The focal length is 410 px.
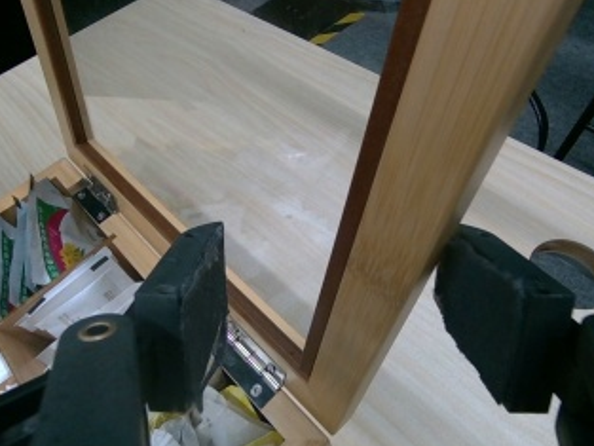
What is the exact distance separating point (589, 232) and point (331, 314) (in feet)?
0.802

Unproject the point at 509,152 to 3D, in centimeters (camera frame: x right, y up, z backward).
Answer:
(16.7, 5.5, -32.4)

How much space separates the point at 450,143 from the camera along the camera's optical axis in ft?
0.218

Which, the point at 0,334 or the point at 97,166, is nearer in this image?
the point at 0,334

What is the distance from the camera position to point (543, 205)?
0.968ft

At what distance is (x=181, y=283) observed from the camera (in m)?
0.073

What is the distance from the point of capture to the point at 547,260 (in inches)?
10.83

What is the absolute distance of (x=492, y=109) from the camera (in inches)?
2.39

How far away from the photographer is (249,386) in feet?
0.575

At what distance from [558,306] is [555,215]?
0.861ft

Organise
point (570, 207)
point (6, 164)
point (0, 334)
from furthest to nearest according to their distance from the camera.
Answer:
point (6, 164) > point (570, 207) > point (0, 334)

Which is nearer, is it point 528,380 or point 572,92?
point 528,380

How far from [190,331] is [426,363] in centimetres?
20.4

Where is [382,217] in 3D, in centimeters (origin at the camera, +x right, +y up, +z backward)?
(1.7, 0.1, -8.1)

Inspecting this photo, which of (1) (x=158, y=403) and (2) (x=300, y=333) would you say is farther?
(2) (x=300, y=333)

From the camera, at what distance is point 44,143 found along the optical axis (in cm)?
38.0

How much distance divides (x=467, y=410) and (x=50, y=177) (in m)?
0.280

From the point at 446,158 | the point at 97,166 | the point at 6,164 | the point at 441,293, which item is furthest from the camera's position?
the point at 6,164

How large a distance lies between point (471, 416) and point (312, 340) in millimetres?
139

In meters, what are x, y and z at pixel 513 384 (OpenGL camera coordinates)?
(0.038, -0.028, -0.072)

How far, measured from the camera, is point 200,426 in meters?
0.189

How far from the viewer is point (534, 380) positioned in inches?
2.83

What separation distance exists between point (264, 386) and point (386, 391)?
3.70 inches
